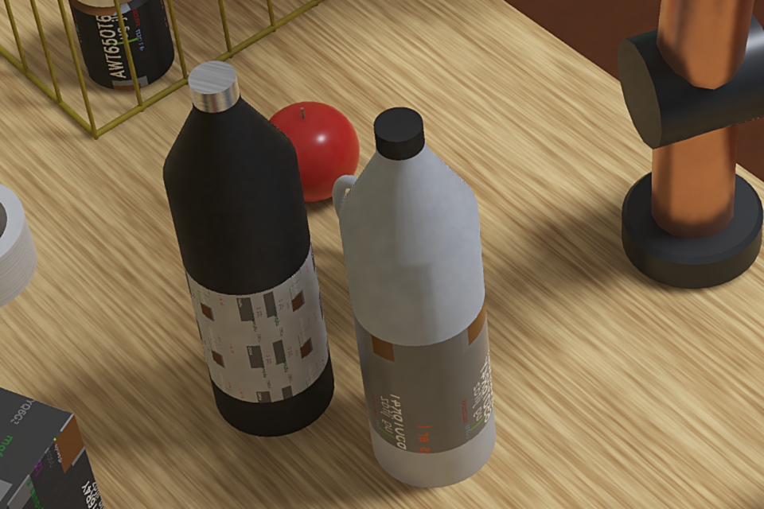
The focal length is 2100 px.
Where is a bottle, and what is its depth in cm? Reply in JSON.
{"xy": [248, 260], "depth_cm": 136.2}
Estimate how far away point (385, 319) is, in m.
1.331
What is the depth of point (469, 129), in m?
1.693
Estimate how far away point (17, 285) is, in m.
1.608
